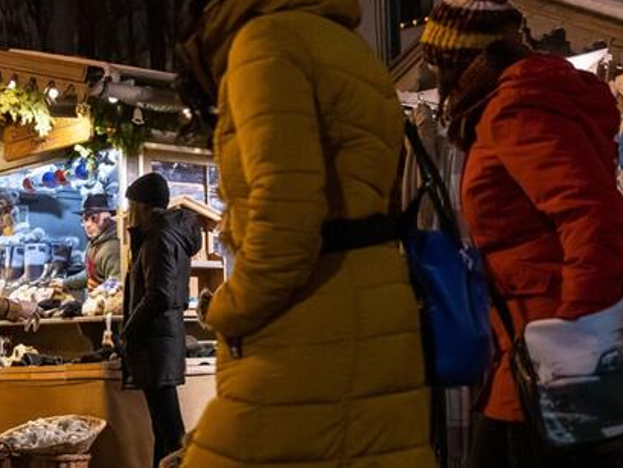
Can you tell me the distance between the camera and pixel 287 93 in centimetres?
258

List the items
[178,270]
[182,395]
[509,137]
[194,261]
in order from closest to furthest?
[509,137]
[178,270]
[182,395]
[194,261]

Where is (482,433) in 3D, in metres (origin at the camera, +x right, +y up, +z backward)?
(0.49, -0.58, -3.46)

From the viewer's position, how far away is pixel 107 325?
28.7 ft

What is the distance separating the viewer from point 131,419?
25.1 ft

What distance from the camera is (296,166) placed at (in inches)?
99.8

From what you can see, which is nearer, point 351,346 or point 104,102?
point 351,346

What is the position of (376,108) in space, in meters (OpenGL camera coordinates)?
(0.15, 0.29, -2.80)

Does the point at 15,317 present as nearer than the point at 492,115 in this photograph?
No

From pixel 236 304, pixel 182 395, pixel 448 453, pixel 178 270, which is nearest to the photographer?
pixel 236 304

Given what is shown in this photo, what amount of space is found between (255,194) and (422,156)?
0.69 m

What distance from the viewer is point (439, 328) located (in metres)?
2.81

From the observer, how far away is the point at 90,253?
32.5 feet

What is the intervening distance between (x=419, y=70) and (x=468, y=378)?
6.21m

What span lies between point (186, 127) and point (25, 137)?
1971 millimetres

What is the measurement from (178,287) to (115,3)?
2652cm

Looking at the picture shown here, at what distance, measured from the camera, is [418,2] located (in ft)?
89.5

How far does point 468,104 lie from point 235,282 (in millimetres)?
1211

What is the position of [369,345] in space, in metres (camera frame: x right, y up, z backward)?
(0.13, -0.25, -2.65)

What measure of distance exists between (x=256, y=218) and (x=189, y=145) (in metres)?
7.75

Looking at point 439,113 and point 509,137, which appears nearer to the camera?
point 509,137

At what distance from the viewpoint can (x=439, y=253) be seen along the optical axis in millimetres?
2867

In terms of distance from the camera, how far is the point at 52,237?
452 inches
